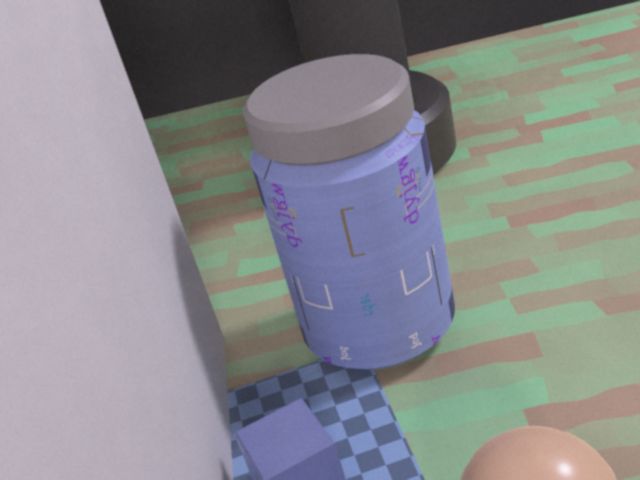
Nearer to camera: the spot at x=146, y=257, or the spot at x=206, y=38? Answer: It's the spot at x=146, y=257.
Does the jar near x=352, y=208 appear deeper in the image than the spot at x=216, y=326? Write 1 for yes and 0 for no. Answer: 0
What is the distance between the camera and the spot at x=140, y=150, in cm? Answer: 26.7 cm or so.
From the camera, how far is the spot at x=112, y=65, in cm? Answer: Around 25.8 cm.
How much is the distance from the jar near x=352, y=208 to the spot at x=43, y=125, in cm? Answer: It's about 11.5 cm.
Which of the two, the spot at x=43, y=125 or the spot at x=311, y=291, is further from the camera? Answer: The spot at x=311, y=291 is deeper.
